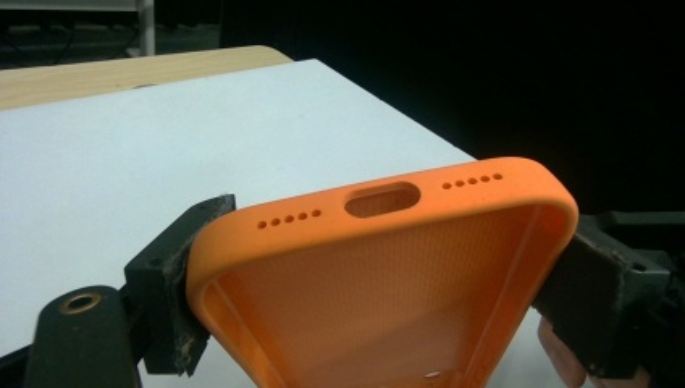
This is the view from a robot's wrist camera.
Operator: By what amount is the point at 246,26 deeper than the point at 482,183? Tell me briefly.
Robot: About 1371 millimetres further away.
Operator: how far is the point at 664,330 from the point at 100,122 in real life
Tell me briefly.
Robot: Roughly 351 millimetres in a straight line.
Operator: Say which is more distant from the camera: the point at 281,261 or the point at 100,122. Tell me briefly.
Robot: The point at 100,122 is further.
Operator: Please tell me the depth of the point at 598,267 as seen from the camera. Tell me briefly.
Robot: Depth: 68 millimetres.
